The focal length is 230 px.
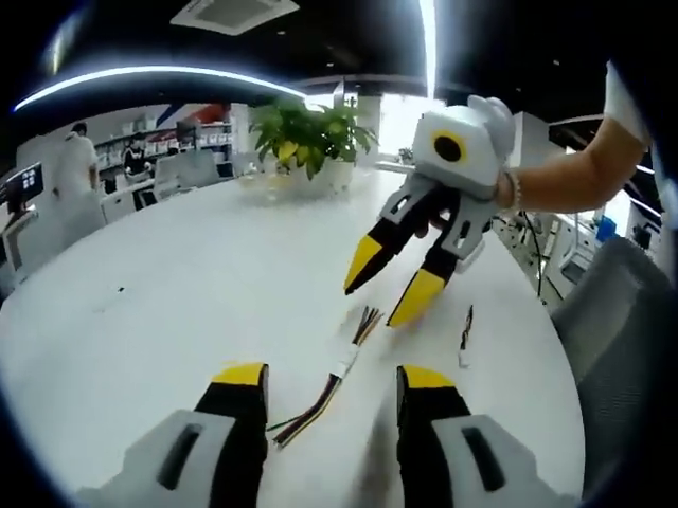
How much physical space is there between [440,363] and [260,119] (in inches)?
27.66

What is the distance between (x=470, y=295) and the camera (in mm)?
257

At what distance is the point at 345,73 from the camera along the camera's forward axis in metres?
3.771

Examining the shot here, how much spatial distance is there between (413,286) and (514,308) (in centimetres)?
20.5

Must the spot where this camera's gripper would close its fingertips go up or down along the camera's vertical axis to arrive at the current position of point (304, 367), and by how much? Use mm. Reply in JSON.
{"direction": "down", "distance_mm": 34}

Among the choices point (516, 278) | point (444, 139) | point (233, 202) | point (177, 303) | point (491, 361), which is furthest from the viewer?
point (233, 202)

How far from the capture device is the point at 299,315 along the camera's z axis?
0.218 meters

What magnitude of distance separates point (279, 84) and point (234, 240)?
6.087 m

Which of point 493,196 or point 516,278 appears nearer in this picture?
point 493,196

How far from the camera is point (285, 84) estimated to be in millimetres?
4276

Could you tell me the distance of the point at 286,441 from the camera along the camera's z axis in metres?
0.107

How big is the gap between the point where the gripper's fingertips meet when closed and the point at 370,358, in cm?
6.7

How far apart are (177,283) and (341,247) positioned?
0.258 m

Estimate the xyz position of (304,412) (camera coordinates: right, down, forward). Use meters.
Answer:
(-0.023, 0.104, 0.129)

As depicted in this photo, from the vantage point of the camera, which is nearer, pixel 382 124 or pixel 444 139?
pixel 444 139

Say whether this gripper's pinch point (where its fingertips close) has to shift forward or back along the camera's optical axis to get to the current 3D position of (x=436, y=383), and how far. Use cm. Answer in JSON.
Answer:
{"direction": "back", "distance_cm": 3.9}

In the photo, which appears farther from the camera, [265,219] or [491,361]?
[265,219]

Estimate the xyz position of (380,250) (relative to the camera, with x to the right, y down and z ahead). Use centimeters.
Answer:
(3.5, -1.0, 17.7)

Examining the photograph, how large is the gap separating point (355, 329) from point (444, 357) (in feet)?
0.293

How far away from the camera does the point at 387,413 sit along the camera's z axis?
0.427 ft

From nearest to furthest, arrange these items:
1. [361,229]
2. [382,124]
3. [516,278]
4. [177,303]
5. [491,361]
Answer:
[491,361] < [177,303] < [516,278] < [361,229] < [382,124]

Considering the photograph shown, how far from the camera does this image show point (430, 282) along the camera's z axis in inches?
6.04

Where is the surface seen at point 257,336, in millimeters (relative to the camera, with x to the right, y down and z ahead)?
(-73, 68, 190)

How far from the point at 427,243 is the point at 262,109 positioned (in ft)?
1.929

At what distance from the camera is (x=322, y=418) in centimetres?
12.6

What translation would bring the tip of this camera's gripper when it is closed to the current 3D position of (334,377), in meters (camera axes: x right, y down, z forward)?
(0.000, 0.038, 0.032)

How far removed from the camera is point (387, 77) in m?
3.567
